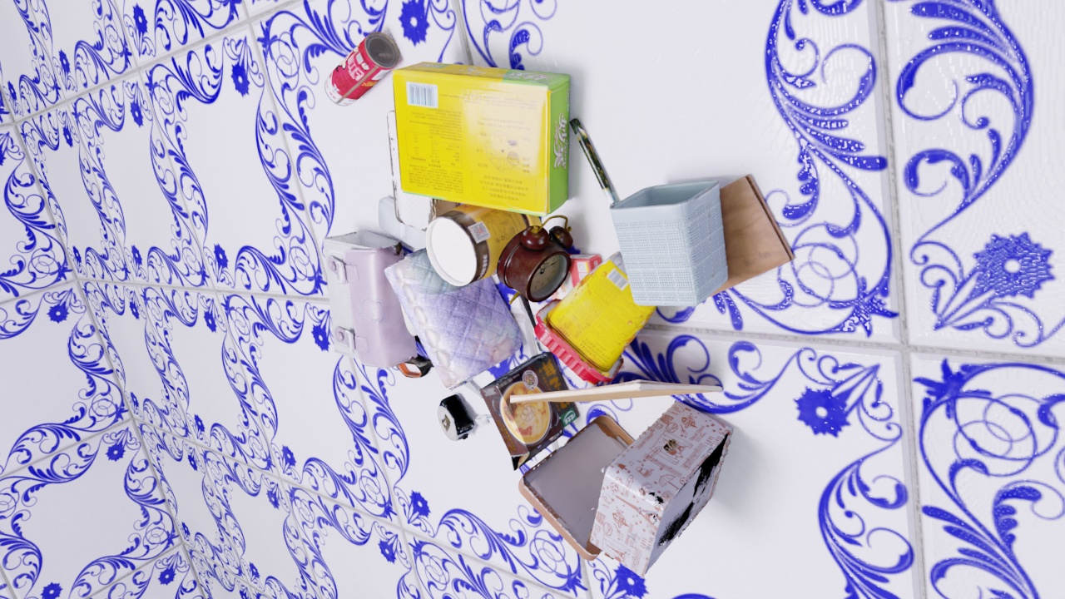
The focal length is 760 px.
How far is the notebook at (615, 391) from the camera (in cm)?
91.9
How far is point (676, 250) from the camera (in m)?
0.746
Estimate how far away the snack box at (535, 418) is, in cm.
105.2
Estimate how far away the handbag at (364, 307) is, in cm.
122.7
